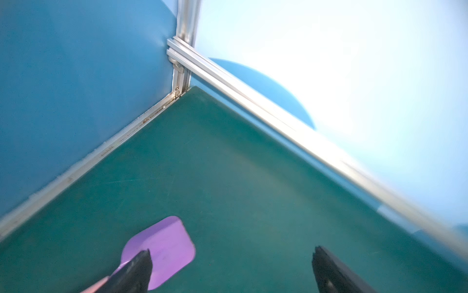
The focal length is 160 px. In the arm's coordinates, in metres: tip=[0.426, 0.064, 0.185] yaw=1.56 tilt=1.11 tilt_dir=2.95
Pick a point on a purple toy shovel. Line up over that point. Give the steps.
Purple toy shovel: pixel (162, 248)
Going straight down, the gripper lands at: (184, 276)
Gap right in the image ≈ -0.035 m
Gap up in the image ≈ 0.030 m
Image right, in the arm's axes = (cos(yaw), sin(yaw)) = (cos(1.56), sin(1.56)) = (0.011, 1.000)
Image up, in the arm's axes = (-sin(yaw), cos(yaw)) = (-1.000, 0.011)
Move = gap right × image right + gap up × image up = -0.035 × (0.011, 1.000) + 0.030 × (-1.000, 0.011) = (-0.030, -0.035) m
New position = tip + move = (0.426, 0.064) + (-0.030, -0.035) = (0.396, 0.029) m
Distance to move = √((-0.030)² + (-0.035)²) = 0.046 m
Lined up before the move (within 0.02 m)? 0.046 ≥ 0.02, so no
